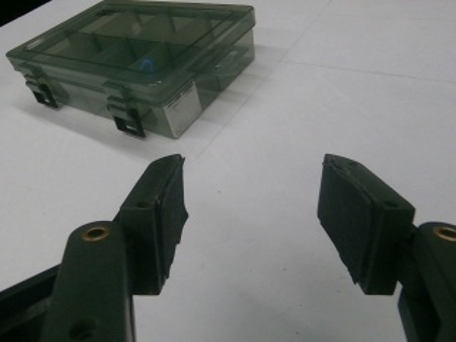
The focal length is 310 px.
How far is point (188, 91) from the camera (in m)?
0.224
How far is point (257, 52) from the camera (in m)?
0.302
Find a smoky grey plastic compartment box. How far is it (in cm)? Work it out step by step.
Location: (117, 40)
Edge pixels: (11, 63), (239, 72)
Size in pixels = √((239 − 11)² + (72 − 63)²) = 228 px
Physical size ≈ 21.0 cm
Depth = focal length × physical size / size in pixels = 310 × 21.0 / 228 = 28.6 cm
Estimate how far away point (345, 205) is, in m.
0.083
